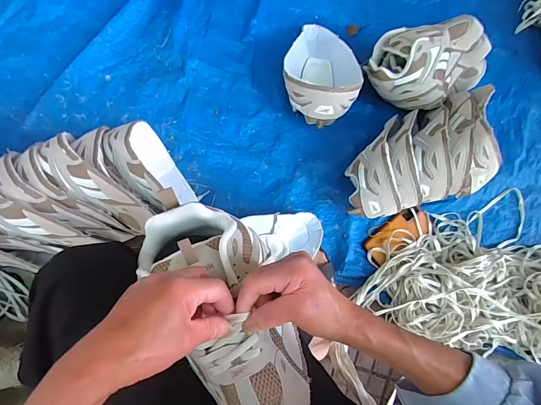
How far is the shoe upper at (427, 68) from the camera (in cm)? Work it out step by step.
Endpoints: (364, 71), (491, 45)
Real size ≈ 28.0 cm
Size in the image = √((491 − 364)² + (71 − 45)²) = 130 px
Focal length ≈ 330 px
Distance = focal length × real size / size in the image = 330 × 28.0 / 130 = 71.1 cm
